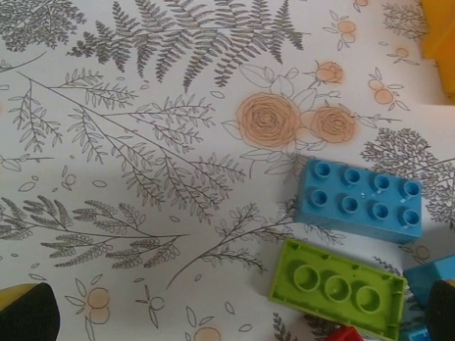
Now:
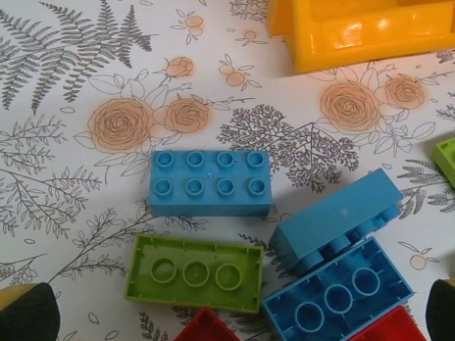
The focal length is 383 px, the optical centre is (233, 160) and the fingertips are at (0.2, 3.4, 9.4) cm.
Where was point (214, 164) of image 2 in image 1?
[368, 184]
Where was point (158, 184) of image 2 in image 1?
[315, 194]
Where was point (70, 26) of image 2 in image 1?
[224, 8]
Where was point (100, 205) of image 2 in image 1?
[243, 198]
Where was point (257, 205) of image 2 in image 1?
[406, 235]
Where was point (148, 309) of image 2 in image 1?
[282, 311]
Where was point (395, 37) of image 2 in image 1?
out of view
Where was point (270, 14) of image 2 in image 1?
[431, 37]
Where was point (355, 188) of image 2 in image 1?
out of view
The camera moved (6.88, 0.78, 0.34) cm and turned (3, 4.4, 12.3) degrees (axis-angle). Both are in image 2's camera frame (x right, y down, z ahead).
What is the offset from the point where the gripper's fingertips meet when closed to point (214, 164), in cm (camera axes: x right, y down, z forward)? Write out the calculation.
Match in image 1: (368, 184)
Lens distortion: small
With the camera's turn undone = (368, 184) rotated by (-3, -4.4, -12.3) degrees = (340, 178)
Disparity in x = 340 − 214 = 126 px
Pixels from centre = 340 − 233 = 107 px
Depth = (focal length × move right − pixels from centre × move ahead) ÷ disparity = (383 × 6.88 − 107 × 0.34) ÷ 126 = (2635.04 − 36.38) ÷ 126 = 2598.66 ÷ 126 = 20.6 cm
Right of the camera = (x − centre x) × depth ÷ focal length = (214 − 233) × 20.6 ÷ 383 = -1.0 cm
Down from the camera = (y − centre y) × depth ÷ focal length = (164 − 160) × 20.6 ÷ 383 = 0.2 cm
From the fingertips = (right, down, depth) − fingertips = (-1.0, 0.2, 20.6) − (0.2, 3.4, 9.4) = (-1.2, -3.2, 11.2) cm
Is that point where the fingertips would close? no
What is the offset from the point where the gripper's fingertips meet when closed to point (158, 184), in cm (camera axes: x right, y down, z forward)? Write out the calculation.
Match in image 1: (315, 194)
Lens distortion: small
With the camera's turn undone = (315, 194) rotated by (-3, -4.4, -12.3) degrees = (293, 199)
Disparity in x = 293 − 158 = 135 px
Pixels from centre = 293 − 233 = 60 px
Depth = (focal length × move right − pixels from centre × move ahead) ÷ disparity = (383 × 6.88 − 60 × 0.34) ÷ 135 = (2635.04 − 20.4) ÷ 135 = 2614.64 ÷ 135 = 19.4 cm
Right of the camera = (x − centre x) × depth ÷ focal length = (158 − 233) × 19.4 ÷ 383 = -3.8 cm
Down from the camera = (y − centre y) × depth ÷ focal length = (184 − 160) × 19.4 ÷ 383 = 1.2 cm
From the fingertips = (right, down, depth) − fingertips = (-3.8, 1.2, 19.4) − (0.2, 3.4, 9.4) = (-4.0, -2.2, 10.0) cm
Is that point where the fingertips would close? no
